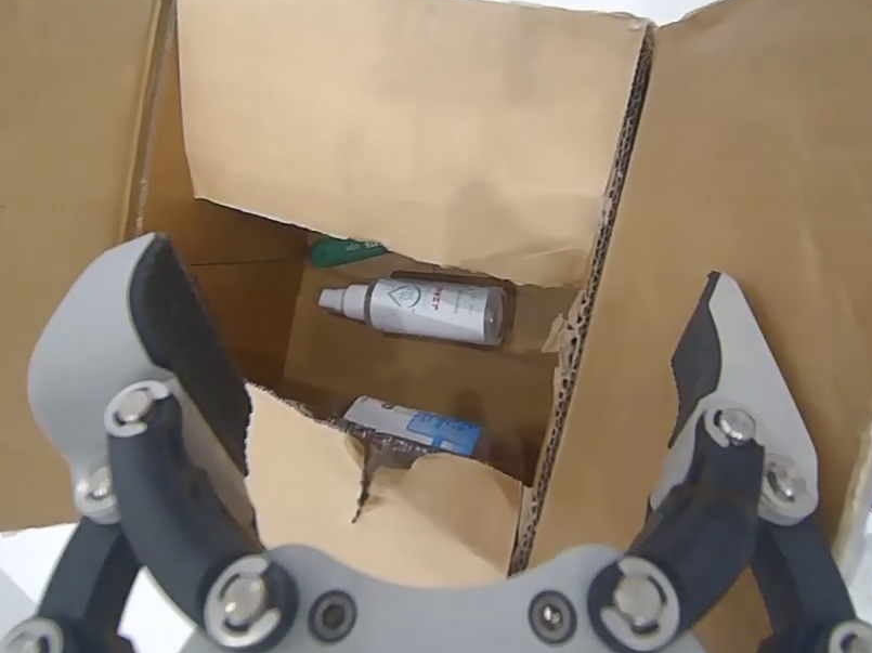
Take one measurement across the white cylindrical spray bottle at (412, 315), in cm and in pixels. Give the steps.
Physical size ≈ 4.0 cm
Opposite edges: (410, 336), (416, 278)
Size in the image = √((416 − 410)² + (336 − 278)²) = 58 px
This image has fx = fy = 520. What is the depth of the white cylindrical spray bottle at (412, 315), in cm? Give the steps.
Distance = focal length × physical size ÷ size in the image = 520 × 4.0 ÷ 58 = 35.9 cm
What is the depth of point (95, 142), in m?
0.267
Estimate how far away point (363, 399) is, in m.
0.375
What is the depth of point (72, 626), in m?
0.065
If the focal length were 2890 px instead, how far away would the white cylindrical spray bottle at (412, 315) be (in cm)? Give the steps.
Distance = focal length × physical size ÷ size in the image = 2890 × 4.0 ÷ 58 = 199.3 cm
